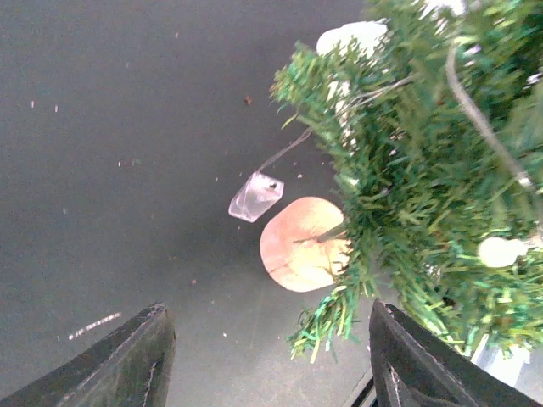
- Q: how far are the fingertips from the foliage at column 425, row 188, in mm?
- approx 147 millimeters
